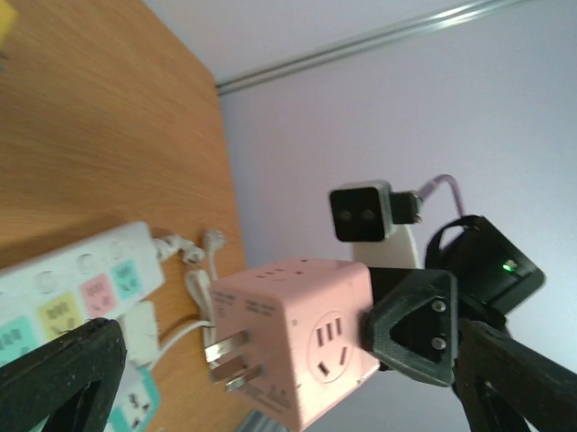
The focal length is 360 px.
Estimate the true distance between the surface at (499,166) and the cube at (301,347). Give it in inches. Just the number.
28.6

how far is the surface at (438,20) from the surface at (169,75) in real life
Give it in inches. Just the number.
22.7

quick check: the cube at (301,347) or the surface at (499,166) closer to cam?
cube at (301,347)

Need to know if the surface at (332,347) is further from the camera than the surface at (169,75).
nope

